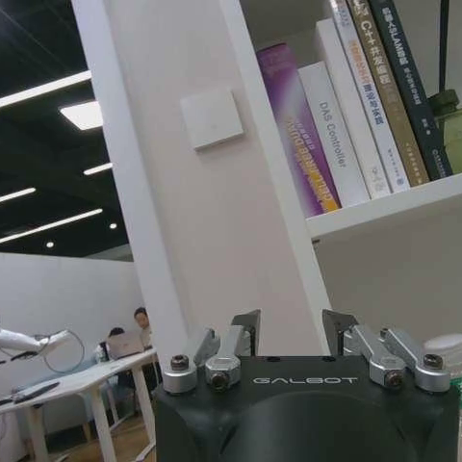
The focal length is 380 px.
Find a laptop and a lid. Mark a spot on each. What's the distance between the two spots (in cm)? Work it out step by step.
Laptop: pixel (128, 344), depth ≈ 387.7 cm
Lid: pixel (452, 346), depth ≈ 33.8 cm
Offset in the image plane ≈ 192.4 cm
Depth offset = 387.7 − 33.8 = 353.9 cm
Distance = √(offset in the image plane² + depth offset²) = √(192.4² + 353.9²) = 402.8 cm
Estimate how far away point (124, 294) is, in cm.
602.0
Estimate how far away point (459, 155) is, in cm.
44.8
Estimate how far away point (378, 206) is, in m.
0.334
